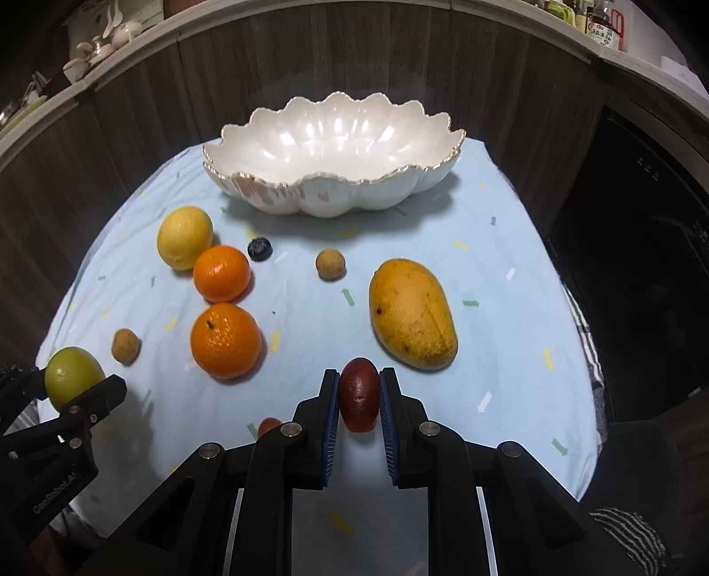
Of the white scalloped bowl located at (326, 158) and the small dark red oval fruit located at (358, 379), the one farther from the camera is the white scalloped bowl.
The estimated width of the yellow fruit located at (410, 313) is 4.6 cm.
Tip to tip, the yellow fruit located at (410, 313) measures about 7.2 cm.
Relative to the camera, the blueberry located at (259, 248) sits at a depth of 21.3 cm.
